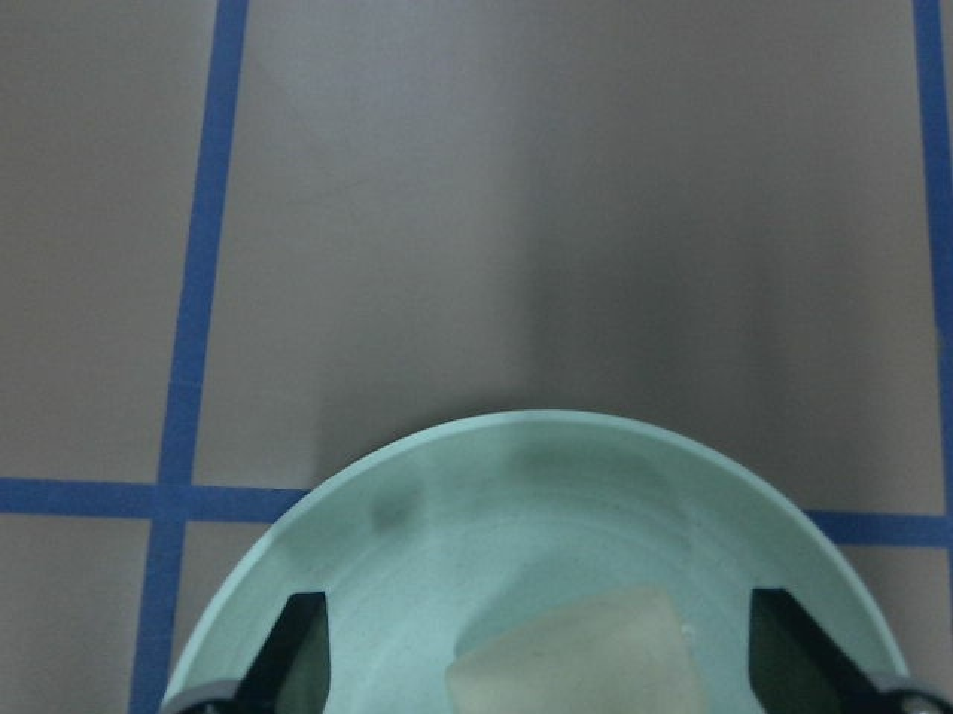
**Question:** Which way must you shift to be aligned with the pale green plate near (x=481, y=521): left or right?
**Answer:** left

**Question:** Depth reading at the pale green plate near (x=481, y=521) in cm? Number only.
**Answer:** 19.3

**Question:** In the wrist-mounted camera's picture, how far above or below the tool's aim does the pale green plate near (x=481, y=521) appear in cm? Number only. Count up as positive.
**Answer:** 0.9

